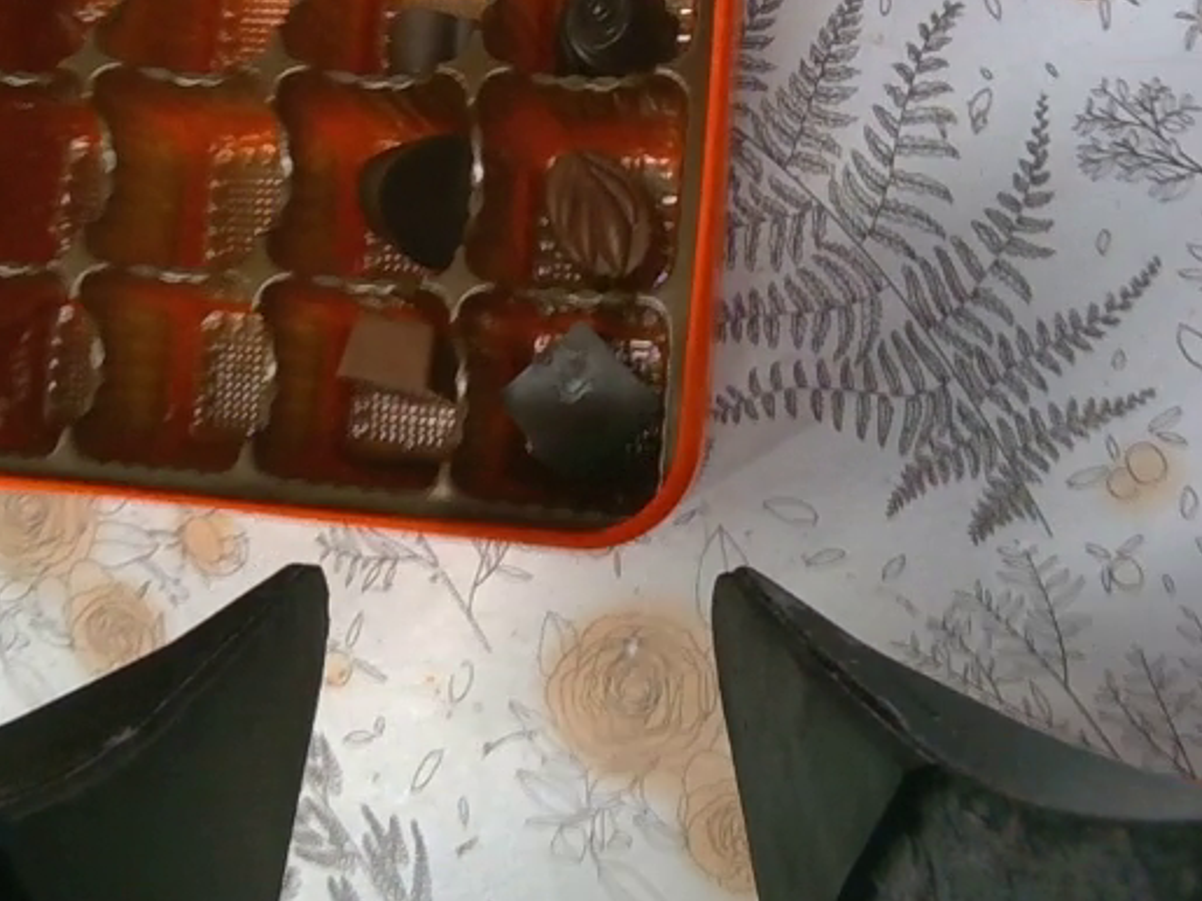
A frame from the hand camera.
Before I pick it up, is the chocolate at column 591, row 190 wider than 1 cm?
yes
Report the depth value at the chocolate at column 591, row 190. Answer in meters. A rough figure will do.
0.23 m
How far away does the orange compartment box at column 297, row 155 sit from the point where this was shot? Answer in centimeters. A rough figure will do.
22 cm
